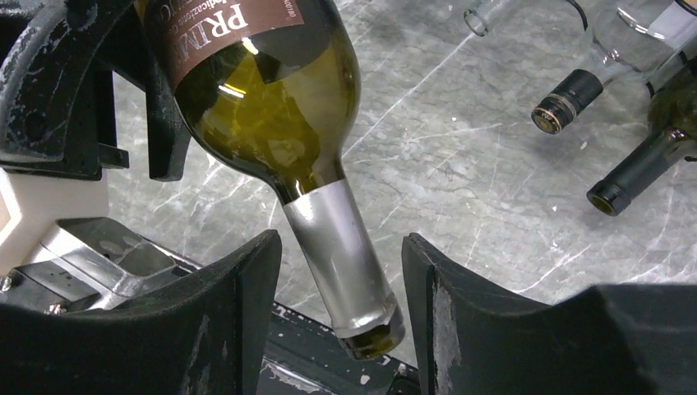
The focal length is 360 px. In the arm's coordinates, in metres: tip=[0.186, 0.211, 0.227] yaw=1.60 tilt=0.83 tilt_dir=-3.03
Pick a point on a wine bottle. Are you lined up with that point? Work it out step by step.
Wine bottle: pixel (669, 146)
Where the gripper would land if it went straight down: (341, 240)
Offset right in the picture ≈ 0.250 m
Offset up in the picture ≈ 0.054 m
Picture right, in the arm's axes = (cos(yaw), sin(yaw)) = (cos(1.60), sin(1.60)) = (-0.029, 1.000)
Picture up, in the arm's axes = (-sin(yaw), cos(yaw)) = (-1.000, -0.029)
Move = offset right × picture right + offset up × picture up = 0.250 × (-0.029, 1.000) + 0.054 × (-1.000, -0.029) = (-0.061, 0.248) m
Goal = tip + move = (0.186, 0.211) + (-0.061, 0.248) = (0.125, 0.459) m
Length of the move = √((-0.061)² + 0.248²) = 0.255 m
Lined up (within 0.02 m)? 0.255 ≥ 0.02, so no
